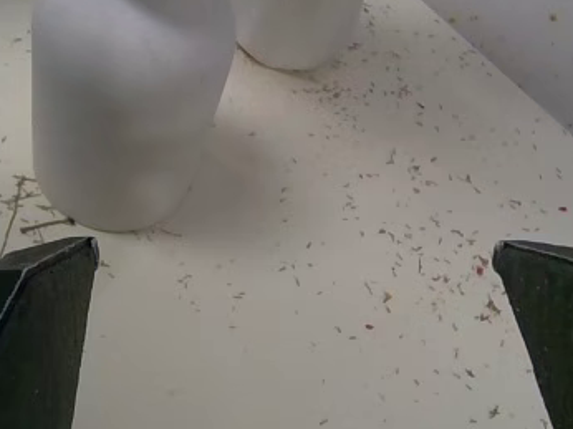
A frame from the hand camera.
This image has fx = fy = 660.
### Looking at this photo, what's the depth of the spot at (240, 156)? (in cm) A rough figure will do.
Close to 34 cm.

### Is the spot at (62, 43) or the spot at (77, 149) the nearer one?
Pretty sure it's the spot at (62, 43).

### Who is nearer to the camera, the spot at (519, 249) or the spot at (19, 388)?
Looks like the spot at (19, 388).

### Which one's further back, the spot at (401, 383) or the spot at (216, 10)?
Looks like the spot at (401, 383).

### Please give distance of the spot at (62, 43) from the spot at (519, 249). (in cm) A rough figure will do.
Around 17 cm, point to point.

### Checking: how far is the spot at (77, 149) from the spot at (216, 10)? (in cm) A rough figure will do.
They're about 8 cm apart.

